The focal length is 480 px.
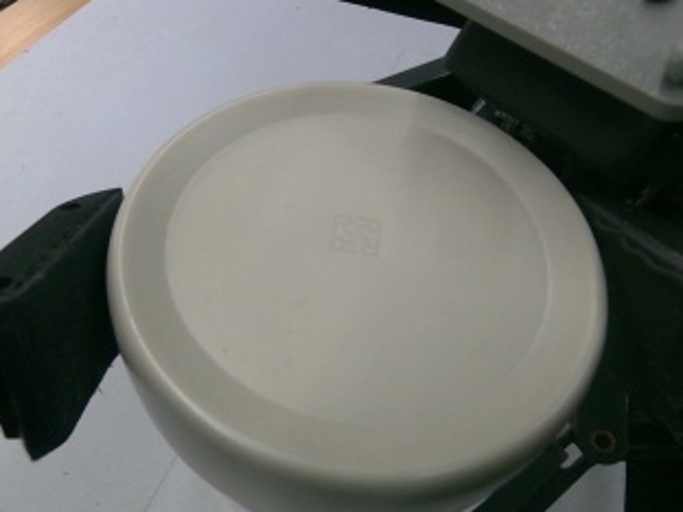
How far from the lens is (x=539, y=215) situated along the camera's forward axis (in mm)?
85

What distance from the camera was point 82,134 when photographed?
1.106ft

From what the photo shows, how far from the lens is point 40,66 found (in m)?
0.377

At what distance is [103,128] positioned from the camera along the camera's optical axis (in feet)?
1.124

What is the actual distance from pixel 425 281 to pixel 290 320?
0.074 ft

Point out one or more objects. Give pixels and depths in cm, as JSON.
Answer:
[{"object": "lid", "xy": [355, 292], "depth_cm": 7.5}]

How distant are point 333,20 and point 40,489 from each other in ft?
1.390

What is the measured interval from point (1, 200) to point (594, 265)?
347 millimetres

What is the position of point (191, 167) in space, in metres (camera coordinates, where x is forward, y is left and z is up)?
(0.084, 0.027, 0.016)

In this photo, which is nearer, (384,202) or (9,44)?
(384,202)

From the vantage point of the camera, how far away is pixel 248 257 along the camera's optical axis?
0.249 feet

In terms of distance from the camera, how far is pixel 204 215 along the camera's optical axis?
0.260 feet

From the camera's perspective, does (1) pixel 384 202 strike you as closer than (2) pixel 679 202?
Yes

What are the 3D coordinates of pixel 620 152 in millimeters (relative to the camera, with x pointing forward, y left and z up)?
(88, -50, 19)

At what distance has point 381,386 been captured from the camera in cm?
6.7

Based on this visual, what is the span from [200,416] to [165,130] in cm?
32.7

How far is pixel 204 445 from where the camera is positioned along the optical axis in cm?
6.2
